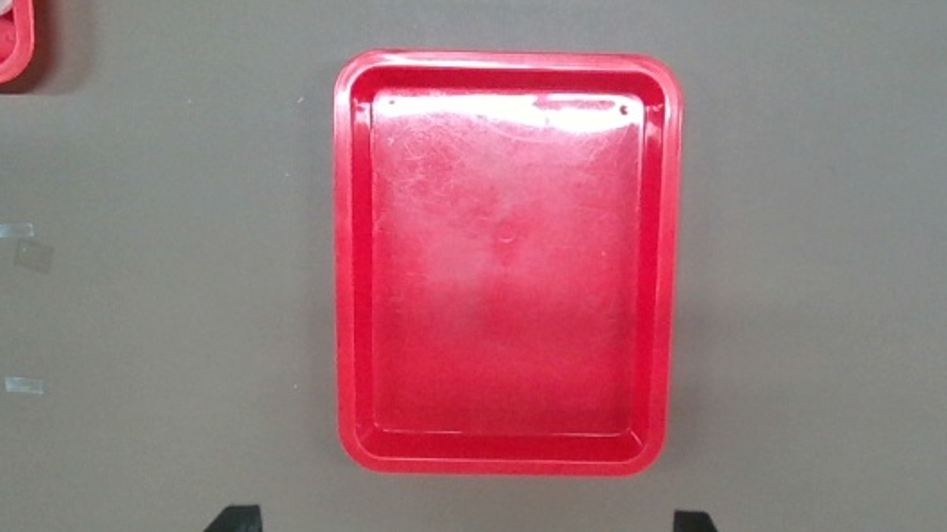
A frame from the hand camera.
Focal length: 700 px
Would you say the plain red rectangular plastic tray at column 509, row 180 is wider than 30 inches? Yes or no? No.
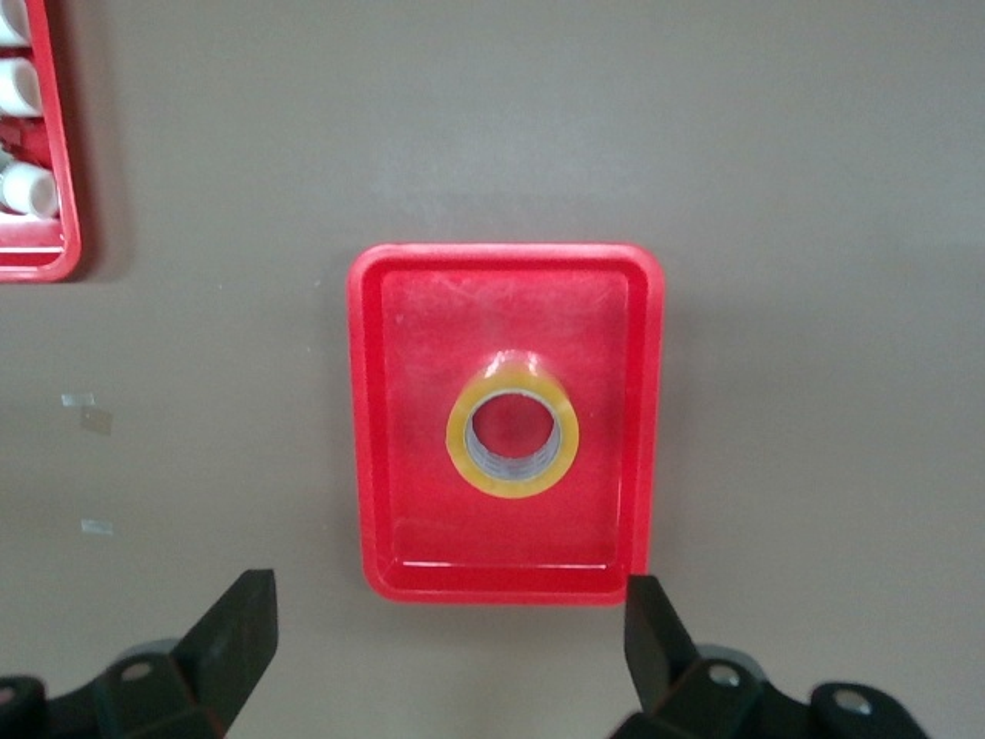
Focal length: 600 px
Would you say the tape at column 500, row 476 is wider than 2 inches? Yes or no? Yes.
